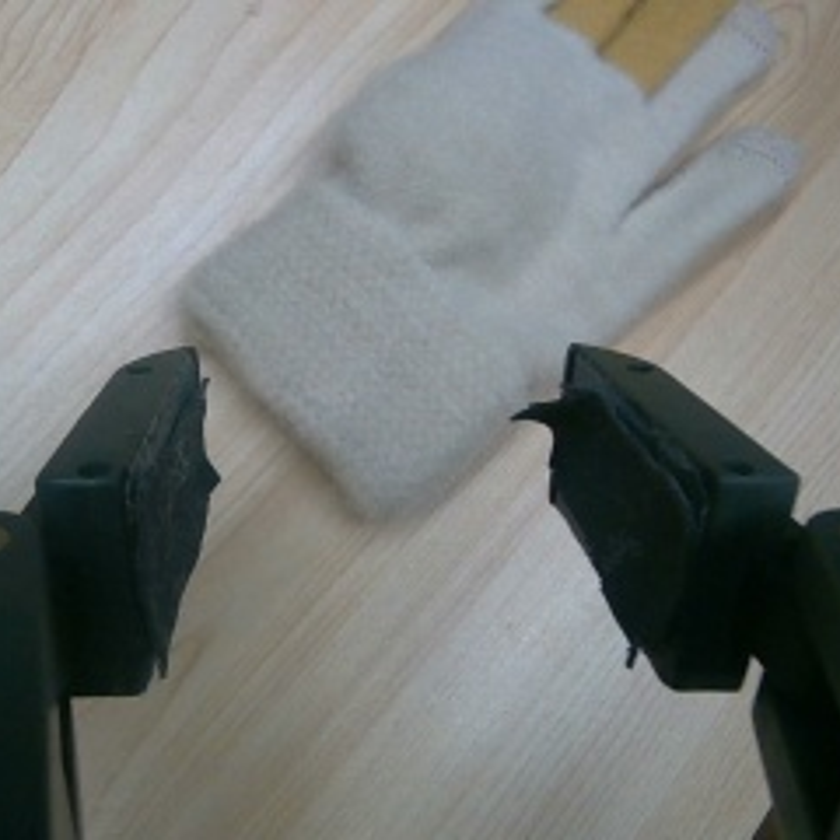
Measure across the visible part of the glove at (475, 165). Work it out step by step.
True span ≈ 8.8 cm
Opposite edges: (389, 67), (619, 330)
Apparent span = √((619 − 389)² + (330 − 67)²) = 349 px
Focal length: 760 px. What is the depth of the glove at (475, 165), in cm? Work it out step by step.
Depth = focal length × true span / apparent span = 760 × 8.8 / 349 = 19.2 cm
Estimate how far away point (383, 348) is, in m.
0.17
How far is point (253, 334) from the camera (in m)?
0.17
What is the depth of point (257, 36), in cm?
21.3
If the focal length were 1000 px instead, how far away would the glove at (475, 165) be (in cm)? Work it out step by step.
Depth = focal length × true span / apparent span = 1000 × 8.8 / 349 = 25.2 cm
